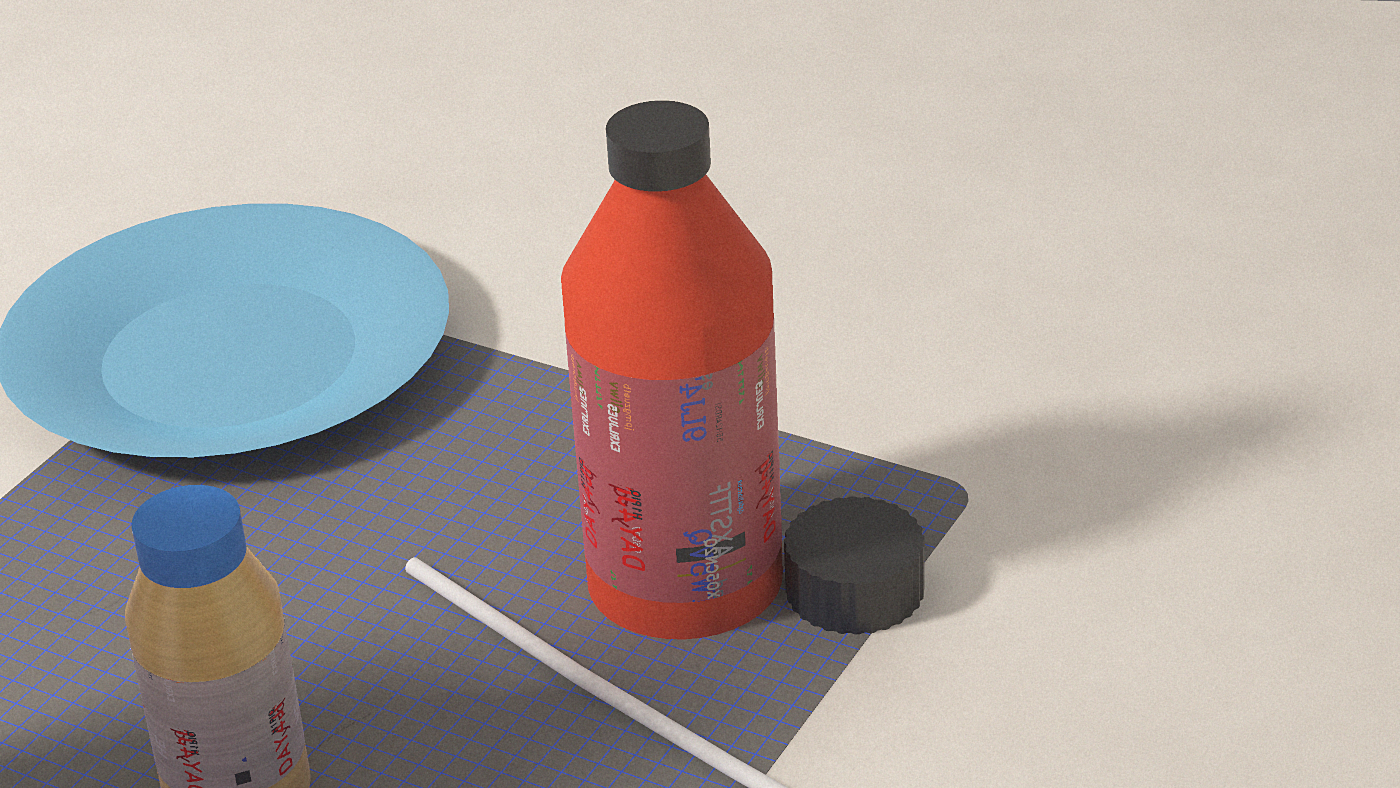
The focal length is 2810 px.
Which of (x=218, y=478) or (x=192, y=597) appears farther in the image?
(x=218, y=478)

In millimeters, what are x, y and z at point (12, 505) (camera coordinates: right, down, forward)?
(-234, 38, 956)

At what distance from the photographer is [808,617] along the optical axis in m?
0.887

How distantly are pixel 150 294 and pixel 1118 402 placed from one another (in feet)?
1.183

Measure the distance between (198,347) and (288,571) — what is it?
13.6 cm

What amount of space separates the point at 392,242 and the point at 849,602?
26.9 centimetres

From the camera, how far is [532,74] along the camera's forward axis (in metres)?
1.188

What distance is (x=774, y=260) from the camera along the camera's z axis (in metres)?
1.061

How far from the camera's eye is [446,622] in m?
0.895

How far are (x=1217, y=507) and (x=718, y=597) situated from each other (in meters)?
0.174

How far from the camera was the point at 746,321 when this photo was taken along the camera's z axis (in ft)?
2.711

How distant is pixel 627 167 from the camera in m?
0.806

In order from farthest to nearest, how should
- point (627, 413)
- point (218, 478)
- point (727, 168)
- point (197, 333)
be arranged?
point (727, 168)
point (197, 333)
point (218, 478)
point (627, 413)

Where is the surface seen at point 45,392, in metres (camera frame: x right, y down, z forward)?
(-0.230, -0.001, 0.986)

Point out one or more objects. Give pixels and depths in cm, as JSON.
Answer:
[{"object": "cap", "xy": [854, 565], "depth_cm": 87.7}, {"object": "plate", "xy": [222, 330], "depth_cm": 103.1}]

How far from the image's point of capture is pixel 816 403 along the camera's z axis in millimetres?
984

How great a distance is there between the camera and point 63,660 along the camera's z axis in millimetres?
889
